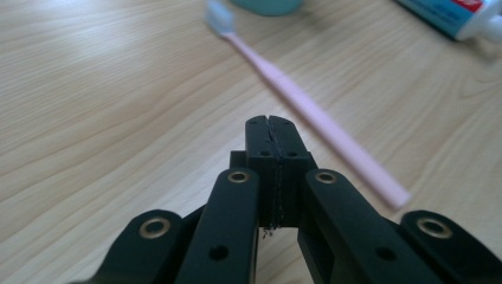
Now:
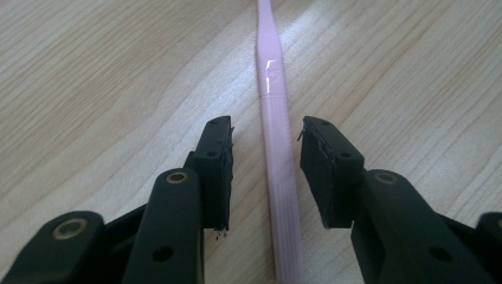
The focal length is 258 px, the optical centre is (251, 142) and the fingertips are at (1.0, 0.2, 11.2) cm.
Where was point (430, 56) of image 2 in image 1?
[365, 96]
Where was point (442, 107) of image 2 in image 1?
[379, 129]
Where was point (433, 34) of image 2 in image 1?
[366, 84]
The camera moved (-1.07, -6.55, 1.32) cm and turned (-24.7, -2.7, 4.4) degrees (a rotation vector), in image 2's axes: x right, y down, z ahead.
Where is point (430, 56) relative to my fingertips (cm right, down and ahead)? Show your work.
In image 1: (365, 96)
Lens distortion: small
Corrected for the turn = (365, 96) rotated by (24.7, 2.7, -4.4) degrees = (396, -53)
Disparity in y = -53 - 56 = -109 px
Pixels from centre = -53 - 142 = -195 px
Depth = (focal length * move down - pixels from centre * move ahead) / disparity = (258 * (-6.55) - (-195) * 1.32) / (-109) = (-1689.9 - (-257.4)) / (-109) = -1432.5 / (-109) = 13.1 cm
Right of the camera = (x - centre x) * depth / focal length = (430 - 251) * 13.1 / 258 = 9.1 cm
Down from the camera = (y - centre y) * depth / focal length = (56 - 142) * 13.1 / 258 = -4.4 cm
From the fingertips = (right, down, depth) - fingertips = (9.1, -4.4, 13.1) - (1.0, 0.2, 11.2) = (8.1, -4.6, 1.9) cm
Between the fingers? no
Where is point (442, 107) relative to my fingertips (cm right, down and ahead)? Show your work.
In image 1: (379, 129)
Lens distortion: small
Corrected for the turn = (379, 129) rotated by (24.7, 2.7, -4.4) degrees = (408, -8)
Disparity in y = -8 - 107 = -115 px
Pixels from centre = -8 - 142 = -150 px
Depth = (focal length * move down - pixels from centre * move ahead) / disparity = (258 * (-6.55) - (-150) * 1.32) / (-115) = (-1689.9 - (-198)) / (-115) = -1491.9 / (-115) = 13.0 cm
Right of the camera = (x - centre x) * depth / focal length = (442 - 251) * 13.0 / 258 = 9.6 cm
Down from the camera = (y - centre y) * depth / focal length = (107 - 142) * 13.0 / 258 = -1.8 cm
From the fingertips = (right, down, depth) - fingertips = (9.6, -1.8, 13.0) - (1.0, 0.2, 11.2) = (8.6, -2.0, 1.8) cm
Between the fingers? no
